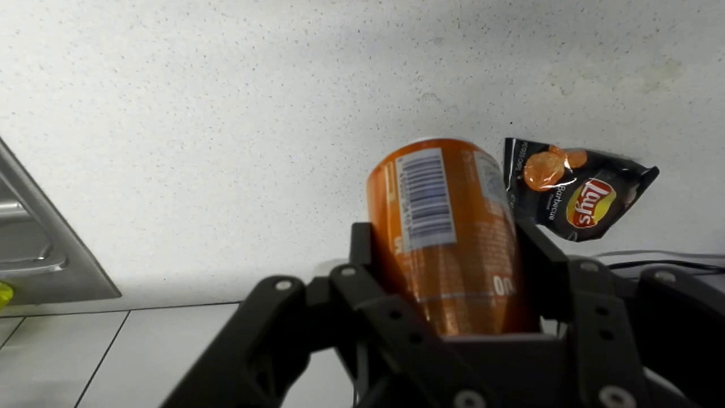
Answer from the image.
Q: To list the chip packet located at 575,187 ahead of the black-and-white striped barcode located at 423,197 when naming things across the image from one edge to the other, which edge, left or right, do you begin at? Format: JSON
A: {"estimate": "right"}
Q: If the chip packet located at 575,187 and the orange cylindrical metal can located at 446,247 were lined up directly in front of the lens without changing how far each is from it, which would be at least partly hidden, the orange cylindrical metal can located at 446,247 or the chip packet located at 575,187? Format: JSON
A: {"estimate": "the chip packet"}
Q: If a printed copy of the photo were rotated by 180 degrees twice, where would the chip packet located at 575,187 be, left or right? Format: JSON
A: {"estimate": "right"}
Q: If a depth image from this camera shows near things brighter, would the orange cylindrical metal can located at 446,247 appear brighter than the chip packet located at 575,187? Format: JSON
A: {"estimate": "yes"}
